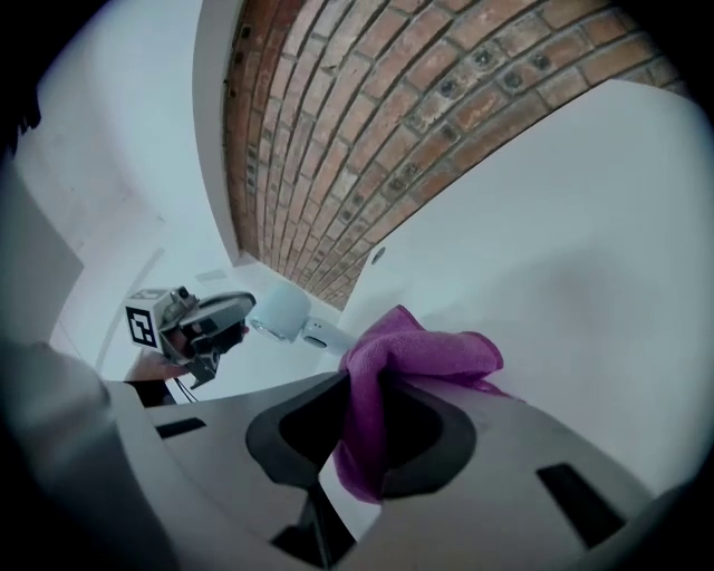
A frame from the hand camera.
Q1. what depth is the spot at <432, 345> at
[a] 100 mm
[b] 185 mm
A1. [a]

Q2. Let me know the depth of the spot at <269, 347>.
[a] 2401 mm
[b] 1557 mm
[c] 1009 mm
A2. [c]

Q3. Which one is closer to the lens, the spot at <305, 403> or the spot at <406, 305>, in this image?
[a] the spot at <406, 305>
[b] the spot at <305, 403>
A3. [b]

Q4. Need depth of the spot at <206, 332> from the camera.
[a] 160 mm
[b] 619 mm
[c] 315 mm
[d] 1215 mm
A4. [a]

